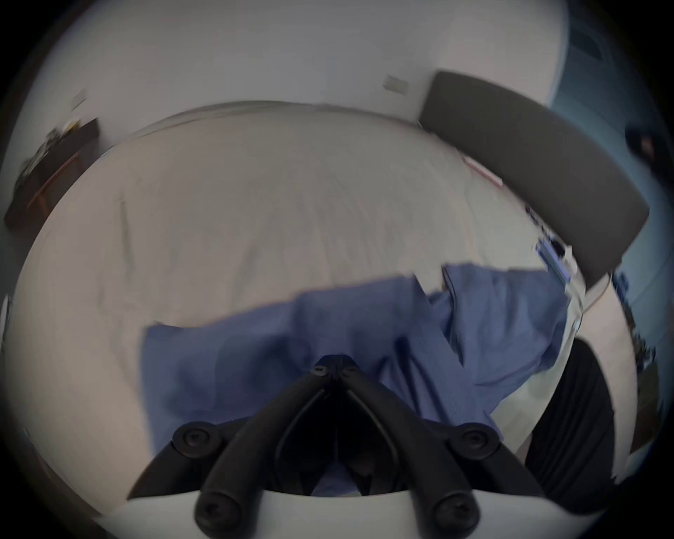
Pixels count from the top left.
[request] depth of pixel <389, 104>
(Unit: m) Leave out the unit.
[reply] 1.027
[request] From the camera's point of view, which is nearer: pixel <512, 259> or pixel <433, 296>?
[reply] pixel <433, 296>
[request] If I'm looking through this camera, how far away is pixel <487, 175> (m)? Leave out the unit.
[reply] 0.660
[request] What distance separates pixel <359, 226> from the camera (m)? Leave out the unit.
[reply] 0.251
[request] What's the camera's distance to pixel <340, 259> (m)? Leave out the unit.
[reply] 0.210
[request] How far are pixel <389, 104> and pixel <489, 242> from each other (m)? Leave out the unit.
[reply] 1.308
